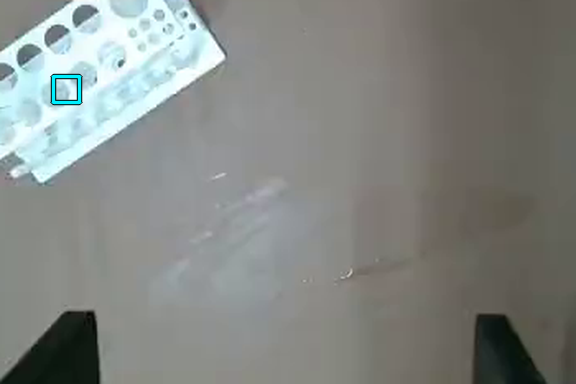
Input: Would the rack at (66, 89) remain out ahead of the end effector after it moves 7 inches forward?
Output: yes
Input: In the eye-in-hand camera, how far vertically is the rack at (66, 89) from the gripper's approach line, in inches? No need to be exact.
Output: up: 1
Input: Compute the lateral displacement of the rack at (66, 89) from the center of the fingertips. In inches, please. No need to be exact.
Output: left: 8
